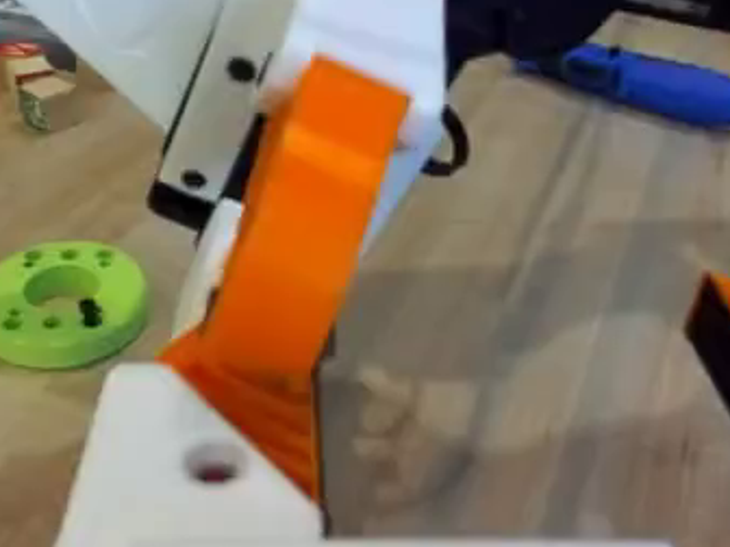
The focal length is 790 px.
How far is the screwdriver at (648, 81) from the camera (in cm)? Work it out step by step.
Actual size ≈ 4.4 cm
Opposite edges: (641, 110), (654, 57)
Size in the image = √((654 − 641)² + (110 − 57)²) = 55 px
Depth = focal length × actual size ÷ size in the image = 790 × 4.4 ÷ 55 = 63.2 cm
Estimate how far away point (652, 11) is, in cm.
158.6
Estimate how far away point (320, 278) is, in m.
0.133
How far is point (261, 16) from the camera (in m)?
0.213
